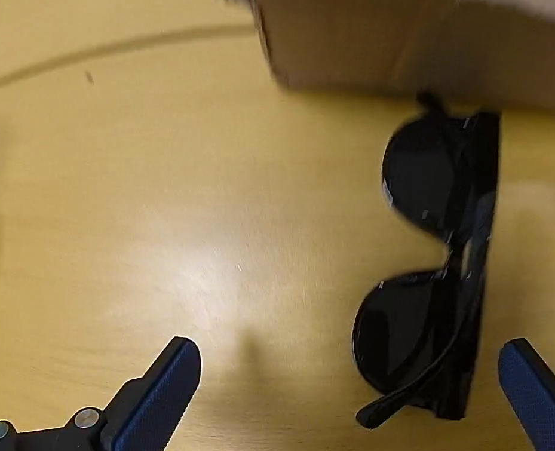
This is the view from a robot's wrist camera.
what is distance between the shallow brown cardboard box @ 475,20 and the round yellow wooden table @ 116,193 around 0.168 m
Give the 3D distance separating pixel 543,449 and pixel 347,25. around 0.136 m
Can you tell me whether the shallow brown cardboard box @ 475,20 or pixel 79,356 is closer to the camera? the shallow brown cardboard box @ 475,20
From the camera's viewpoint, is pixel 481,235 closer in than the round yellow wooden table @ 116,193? yep
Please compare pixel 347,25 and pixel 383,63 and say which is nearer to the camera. pixel 347,25
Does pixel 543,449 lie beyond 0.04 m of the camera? yep
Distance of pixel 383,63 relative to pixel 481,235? around 0.081 m
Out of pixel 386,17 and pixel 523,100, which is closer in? pixel 386,17
